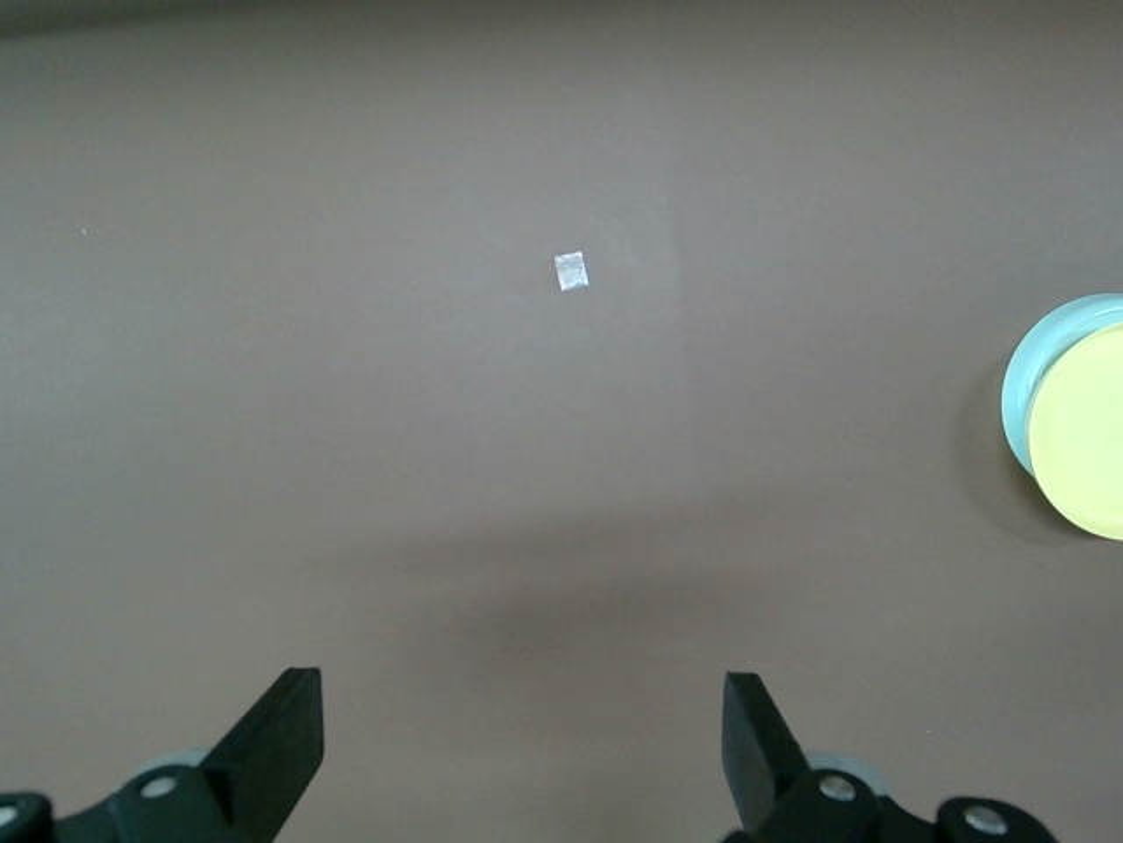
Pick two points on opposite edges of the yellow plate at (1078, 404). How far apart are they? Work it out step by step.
Actual size ≈ 15.0 cm
Opposite edges: (1075, 345), (1075, 522)
Size in pixels = 522 - 345 = 177 px
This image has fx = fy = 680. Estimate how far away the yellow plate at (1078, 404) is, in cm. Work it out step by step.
Distance = focal length · actual size / size in pixels = 680 · 15.0 / 177 = 57.6 cm
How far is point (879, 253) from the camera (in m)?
0.581
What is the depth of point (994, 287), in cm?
58.4
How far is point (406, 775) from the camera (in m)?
0.629
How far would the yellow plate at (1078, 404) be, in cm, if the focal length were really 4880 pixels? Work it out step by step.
Distance = focal length · actual size / size in pixels = 4880 · 15.0 / 177 = 413.6 cm
